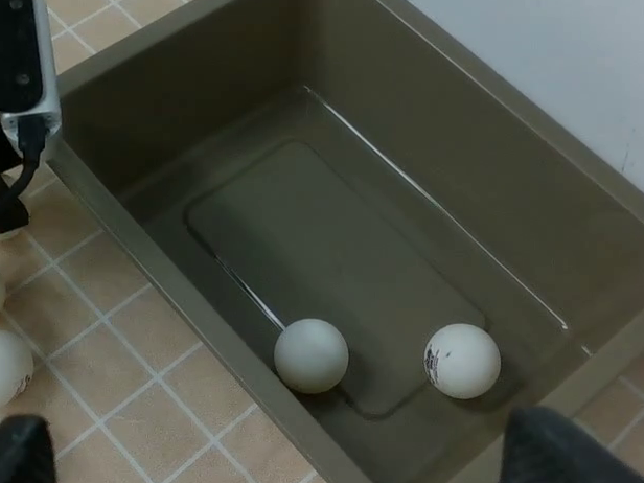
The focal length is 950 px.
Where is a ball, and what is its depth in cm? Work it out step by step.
Position in the image: (309, 348)
Edges: (274, 356), (348, 356)
Size in pixels = 348 − 274 = 74 px
True size ≈ 3.9 cm
Depth = focal length × true size ÷ size in pixels = 950 × 3.9 ÷ 74 = 50.1 cm
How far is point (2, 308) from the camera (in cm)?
53.7
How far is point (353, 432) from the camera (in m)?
0.507
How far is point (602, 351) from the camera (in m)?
0.443
